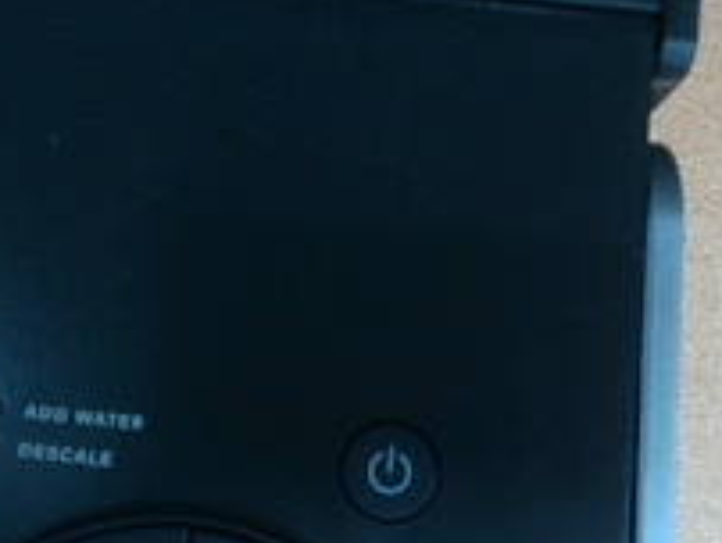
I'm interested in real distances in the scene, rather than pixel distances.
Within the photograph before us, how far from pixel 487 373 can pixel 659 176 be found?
36mm

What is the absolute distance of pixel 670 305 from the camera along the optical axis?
0.476ft

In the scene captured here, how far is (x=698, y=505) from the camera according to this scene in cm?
44.2

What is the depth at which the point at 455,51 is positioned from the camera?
0.149 meters

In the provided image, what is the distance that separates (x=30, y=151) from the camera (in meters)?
0.143

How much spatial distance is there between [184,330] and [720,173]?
37.5cm

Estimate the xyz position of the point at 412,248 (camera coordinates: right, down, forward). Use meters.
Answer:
(0.007, -0.003, 0.143)

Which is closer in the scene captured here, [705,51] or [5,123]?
[5,123]

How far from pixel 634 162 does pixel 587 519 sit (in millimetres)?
47

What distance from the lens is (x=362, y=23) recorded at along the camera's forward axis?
149 millimetres

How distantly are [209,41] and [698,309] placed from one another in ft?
1.154

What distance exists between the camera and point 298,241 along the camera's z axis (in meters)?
0.142

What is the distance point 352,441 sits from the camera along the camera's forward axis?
137 mm

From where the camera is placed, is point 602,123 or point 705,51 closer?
point 602,123

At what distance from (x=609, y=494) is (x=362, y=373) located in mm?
34

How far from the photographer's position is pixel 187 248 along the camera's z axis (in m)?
0.141

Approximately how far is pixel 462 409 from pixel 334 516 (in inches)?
0.83

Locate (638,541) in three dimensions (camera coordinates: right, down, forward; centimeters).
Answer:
(3.4, 3.3, 13.8)

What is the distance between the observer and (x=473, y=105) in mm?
148

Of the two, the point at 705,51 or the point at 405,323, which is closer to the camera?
the point at 405,323

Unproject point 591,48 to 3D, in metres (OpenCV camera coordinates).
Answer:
(0.031, -0.030, 0.150)
